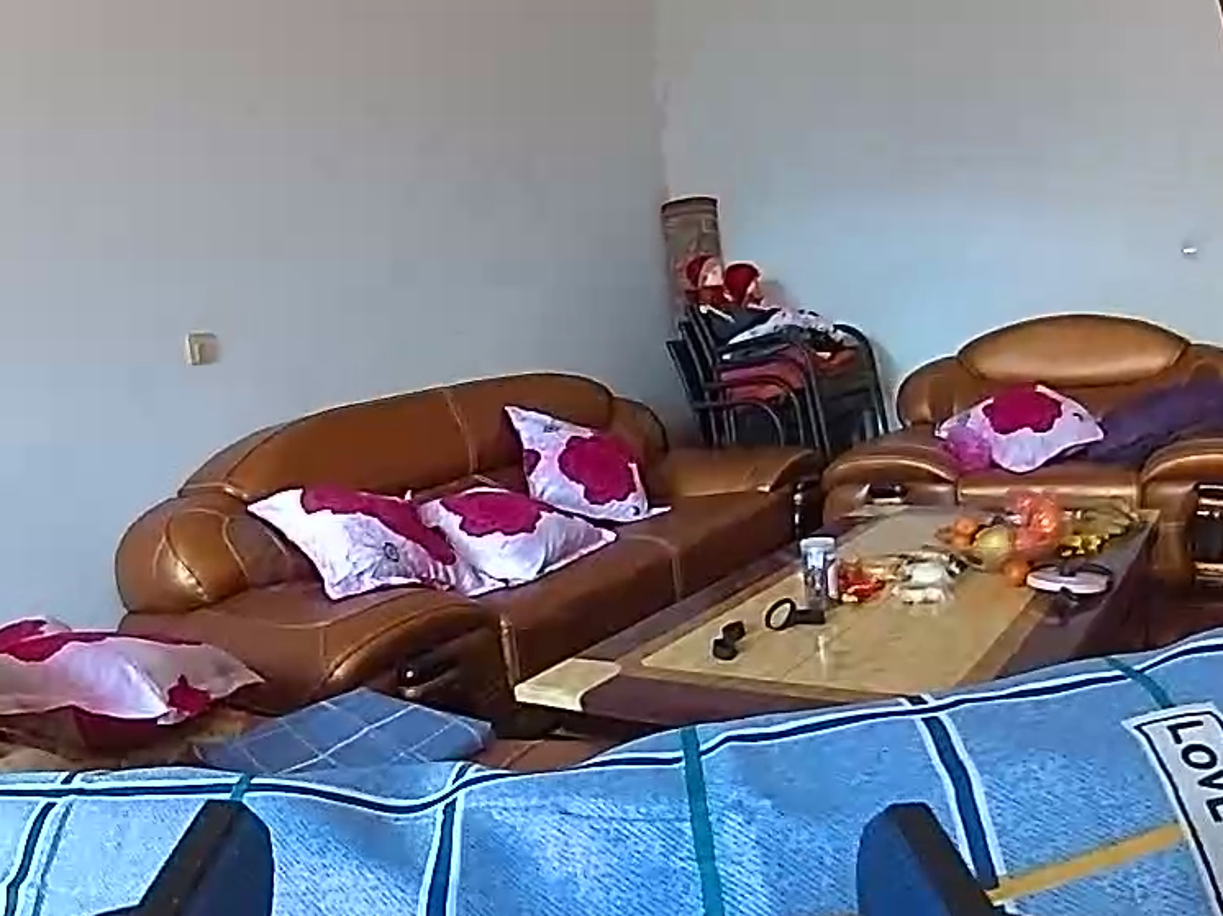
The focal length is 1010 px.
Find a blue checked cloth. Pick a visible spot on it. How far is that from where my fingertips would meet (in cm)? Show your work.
Where the fingertips would meet: at (568, 827), depth ~ 12.9 cm
Blue checked cloth: at (361, 726), depth ~ 145.1 cm
Forward = object depth - fingertip depth = 145.1 - 12.9 = 132.2 cm
Right of the fingertips ~ -29.4 cm
Down from the fingertips ~ 22.5 cm
Straight-line distance = sqrt(forward**2 + right**2 + down**2) = sqrt(132.2**2 + (-29.4)**2 + 22.5**2) = 137.3 cm
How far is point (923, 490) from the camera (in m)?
3.09
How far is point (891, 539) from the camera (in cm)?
202.5
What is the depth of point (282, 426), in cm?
273.6
